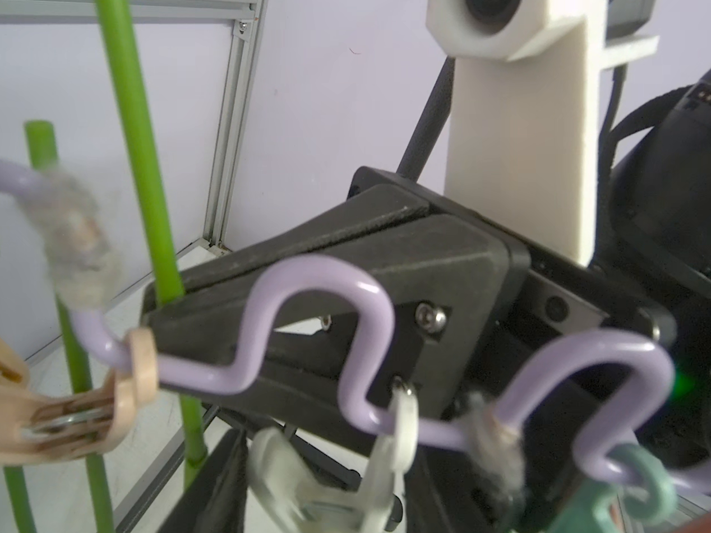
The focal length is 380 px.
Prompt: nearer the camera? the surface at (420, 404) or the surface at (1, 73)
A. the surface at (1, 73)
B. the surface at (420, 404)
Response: B

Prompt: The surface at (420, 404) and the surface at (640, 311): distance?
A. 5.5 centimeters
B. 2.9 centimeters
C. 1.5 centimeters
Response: A

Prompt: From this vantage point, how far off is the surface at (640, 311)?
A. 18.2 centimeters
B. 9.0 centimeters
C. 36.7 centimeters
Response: B

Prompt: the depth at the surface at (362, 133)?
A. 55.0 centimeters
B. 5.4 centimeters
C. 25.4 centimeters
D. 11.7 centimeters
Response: A

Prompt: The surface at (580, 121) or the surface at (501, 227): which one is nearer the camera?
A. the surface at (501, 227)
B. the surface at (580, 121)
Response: B

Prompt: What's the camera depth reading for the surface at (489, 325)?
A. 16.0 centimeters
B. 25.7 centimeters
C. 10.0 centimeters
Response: C

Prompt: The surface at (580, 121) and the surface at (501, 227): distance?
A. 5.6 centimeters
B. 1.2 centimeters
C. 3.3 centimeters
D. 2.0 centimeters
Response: C

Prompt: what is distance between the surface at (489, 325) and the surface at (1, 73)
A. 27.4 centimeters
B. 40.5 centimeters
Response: B

